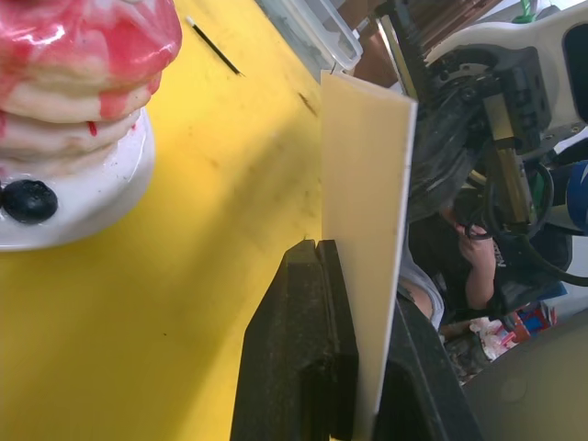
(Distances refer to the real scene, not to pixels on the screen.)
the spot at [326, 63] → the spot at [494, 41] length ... 398 millimeters
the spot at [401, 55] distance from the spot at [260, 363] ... 134 millimeters
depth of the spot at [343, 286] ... 67 millimeters
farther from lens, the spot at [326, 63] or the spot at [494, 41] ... The spot at [326, 63]
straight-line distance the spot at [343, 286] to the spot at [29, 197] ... 90 millimeters
